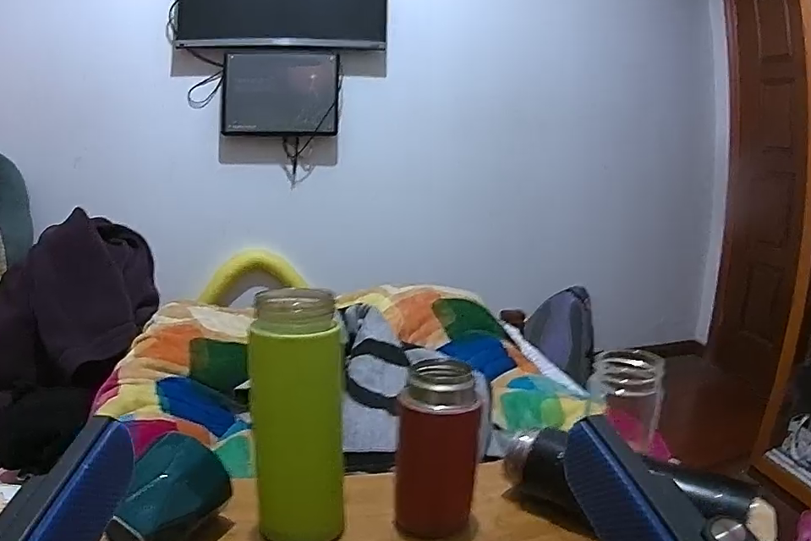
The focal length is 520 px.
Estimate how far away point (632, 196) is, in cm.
203.7
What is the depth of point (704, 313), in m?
2.21
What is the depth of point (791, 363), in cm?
112.3
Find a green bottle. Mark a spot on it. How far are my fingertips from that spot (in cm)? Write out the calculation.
Where the fingertips would meet: pixel (350, 408), depth ≈ 13.1 cm
Green bottle: pixel (296, 368), depth ≈ 31.5 cm
Forward = object depth − fingertip depth = 31.5 − 13.1 = 18.4 cm
Right of the fingertips ≈ -3.4 cm
Down from the fingertips ≈ 2.4 cm
Total distance = √(forward² + right² + down²) = √(18.4² + (-3.4)² + 2.4²) = 18.9 cm
